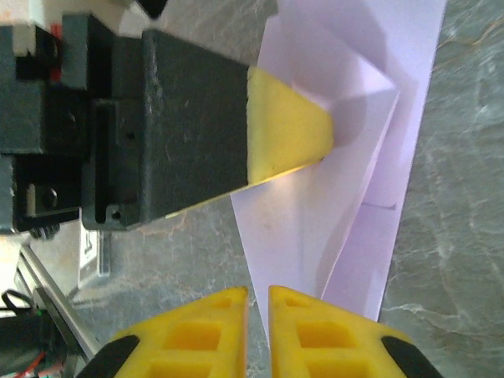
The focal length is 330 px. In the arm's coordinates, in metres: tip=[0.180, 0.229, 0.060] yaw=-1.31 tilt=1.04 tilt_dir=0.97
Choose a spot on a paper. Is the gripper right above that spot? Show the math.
Paper: pixel (356, 41)
Going straight down, the gripper lands at: (352, 292)
Gap right in the picture ≈ 0.012 m
Gap up in the picture ≈ 0.104 m
Picture right, in the arm's axes = (cos(yaw), sin(yaw)) = (cos(-1.31), sin(-1.31)) = (0.258, -0.966)
Picture up, in the arm's axes = (-sin(yaw), cos(yaw)) = (0.966, 0.258)
Move = gap right × picture right + gap up × picture up = 0.012 × (0.258, -0.966) + 0.104 × (0.966, 0.258) = (0.104, 0.015) m
Target = tip + move = (0.180, 0.229) + (0.104, 0.015) = (0.284, 0.244) m
Distance to move = √(0.104² + 0.015²) = 0.105 m
Lined up (within 0.02 m)? 0.105 ≥ 0.02, so no
